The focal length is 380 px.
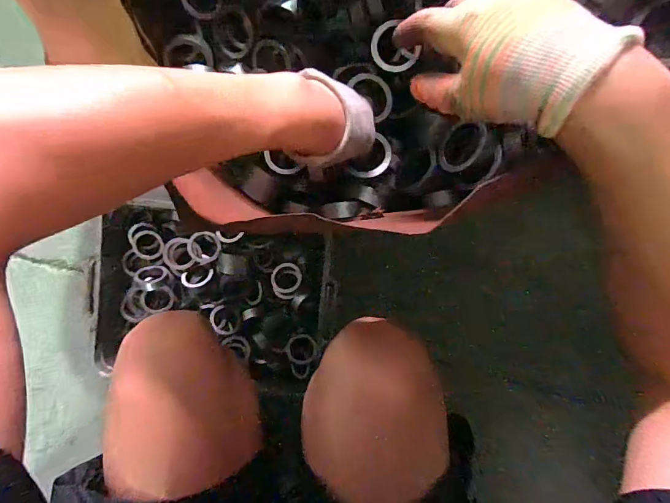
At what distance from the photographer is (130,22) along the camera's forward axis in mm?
375

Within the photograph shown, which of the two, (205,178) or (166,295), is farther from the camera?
(166,295)

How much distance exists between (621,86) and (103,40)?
1.246 ft

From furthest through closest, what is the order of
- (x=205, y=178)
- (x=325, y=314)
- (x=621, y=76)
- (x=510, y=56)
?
(x=325, y=314) > (x=205, y=178) > (x=510, y=56) > (x=621, y=76)

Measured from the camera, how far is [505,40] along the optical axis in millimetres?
212

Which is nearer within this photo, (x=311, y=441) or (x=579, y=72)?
(x=579, y=72)

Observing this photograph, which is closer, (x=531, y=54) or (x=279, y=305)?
(x=531, y=54)

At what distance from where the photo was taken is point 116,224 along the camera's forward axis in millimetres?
661

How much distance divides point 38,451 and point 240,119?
83.3 cm

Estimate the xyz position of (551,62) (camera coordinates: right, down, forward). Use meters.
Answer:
(0.113, -0.099, 0.198)

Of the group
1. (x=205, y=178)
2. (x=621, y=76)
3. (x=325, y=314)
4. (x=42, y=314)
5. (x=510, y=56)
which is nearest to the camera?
(x=621, y=76)

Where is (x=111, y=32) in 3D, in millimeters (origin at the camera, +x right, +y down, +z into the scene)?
(-200, -196, 340)

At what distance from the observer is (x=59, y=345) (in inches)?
30.28

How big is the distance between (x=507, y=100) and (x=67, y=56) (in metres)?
0.30

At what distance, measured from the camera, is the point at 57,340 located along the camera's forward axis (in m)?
0.77

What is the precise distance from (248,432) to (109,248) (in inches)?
16.51

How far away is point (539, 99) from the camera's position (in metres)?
0.20

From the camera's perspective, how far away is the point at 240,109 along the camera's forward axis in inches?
9.49

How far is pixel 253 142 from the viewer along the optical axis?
0.25 m

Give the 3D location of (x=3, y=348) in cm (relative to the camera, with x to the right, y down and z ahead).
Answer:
(-14.0, 4.1, 16.0)

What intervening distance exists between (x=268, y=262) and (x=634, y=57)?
546mm

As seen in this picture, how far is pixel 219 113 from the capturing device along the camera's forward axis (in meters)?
0.23

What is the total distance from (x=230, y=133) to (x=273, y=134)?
31mm
